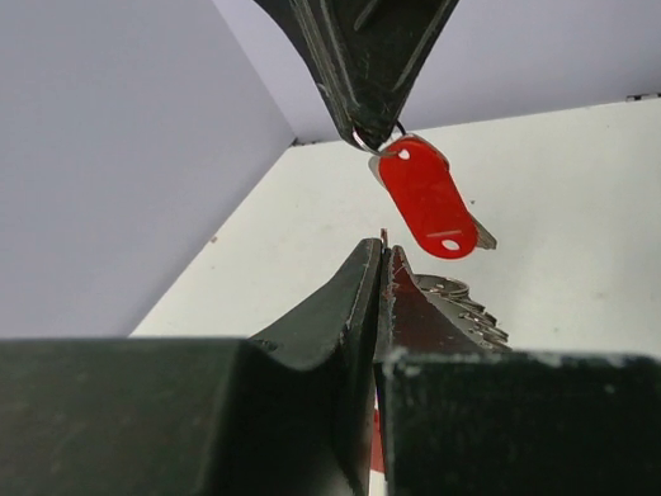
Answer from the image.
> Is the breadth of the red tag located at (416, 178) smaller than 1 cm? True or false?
False.
